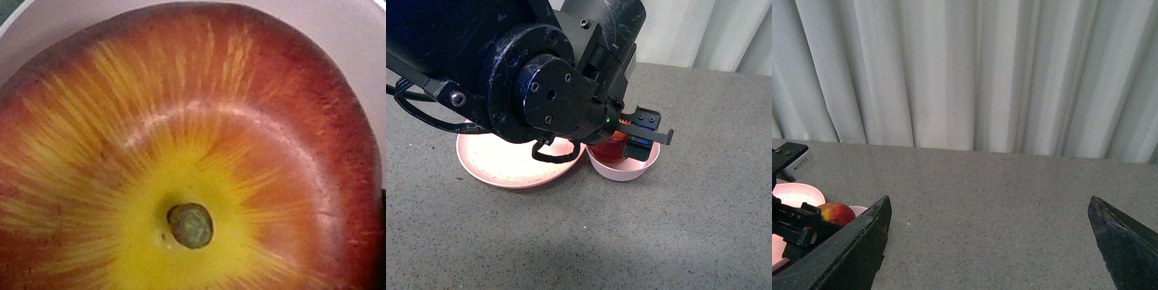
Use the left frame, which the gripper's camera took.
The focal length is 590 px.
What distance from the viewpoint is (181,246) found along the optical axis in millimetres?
88

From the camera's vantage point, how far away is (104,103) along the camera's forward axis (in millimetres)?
86

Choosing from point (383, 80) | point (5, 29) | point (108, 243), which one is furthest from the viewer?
point (383, 80)

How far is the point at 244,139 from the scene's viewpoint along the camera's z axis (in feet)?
0.292

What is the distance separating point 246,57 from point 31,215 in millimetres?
40

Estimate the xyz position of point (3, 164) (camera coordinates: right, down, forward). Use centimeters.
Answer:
(-2.9, 0.3, 8.7)

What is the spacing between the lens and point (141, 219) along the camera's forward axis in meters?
0.087

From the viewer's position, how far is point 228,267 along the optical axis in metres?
0.089

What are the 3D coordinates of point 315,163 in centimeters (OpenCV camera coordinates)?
(1.8, 0.3, 9.1)

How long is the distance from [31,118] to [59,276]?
0.023 metres

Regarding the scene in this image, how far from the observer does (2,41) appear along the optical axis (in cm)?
12.3

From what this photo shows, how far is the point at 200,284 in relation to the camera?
88mm

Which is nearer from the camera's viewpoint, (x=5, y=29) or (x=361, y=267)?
(x=361, y=267)

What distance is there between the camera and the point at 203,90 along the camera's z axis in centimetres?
8.8

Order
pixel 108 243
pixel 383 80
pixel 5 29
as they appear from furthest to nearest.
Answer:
pixel 383 80 > pixel 5 29 > pixel 108 243

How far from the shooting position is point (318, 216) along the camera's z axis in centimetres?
9.1

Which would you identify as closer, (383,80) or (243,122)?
(243,122)

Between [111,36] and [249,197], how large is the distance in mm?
32

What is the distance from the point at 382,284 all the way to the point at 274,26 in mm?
44

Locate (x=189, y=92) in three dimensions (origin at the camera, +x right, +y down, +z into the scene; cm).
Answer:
(-0.1, -0.8, 8.8)

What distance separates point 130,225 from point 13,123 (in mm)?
24

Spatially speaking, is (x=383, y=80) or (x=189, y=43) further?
(x=383, y=80)
